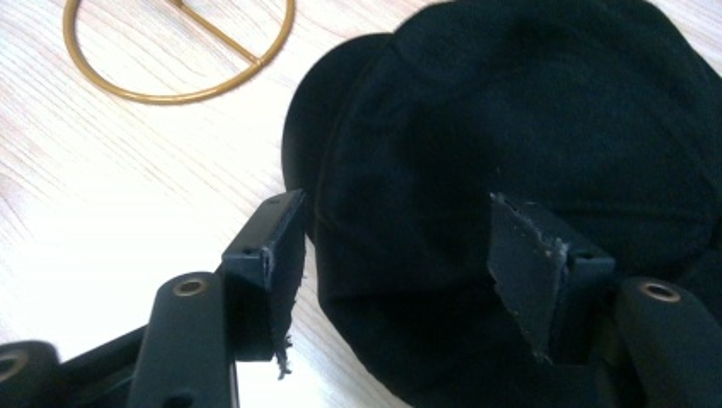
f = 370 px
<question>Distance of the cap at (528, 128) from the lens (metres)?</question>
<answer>Approx. 0.156 meters</answer>
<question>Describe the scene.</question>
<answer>A black fabric cap lies on a pale wood-grain surface, with a robot gripper's two dark, worn jaws over it. In the upper left is part of a gold-coloured ring with a bar across it.</answer>
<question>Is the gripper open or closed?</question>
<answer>The gripper is open.</answer>
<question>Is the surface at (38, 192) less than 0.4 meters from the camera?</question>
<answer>Yep</answer>
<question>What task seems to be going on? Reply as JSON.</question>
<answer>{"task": "picking up or placing a cap", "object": "black cap"}</answer>
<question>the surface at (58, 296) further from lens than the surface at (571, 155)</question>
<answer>Yep</answer>
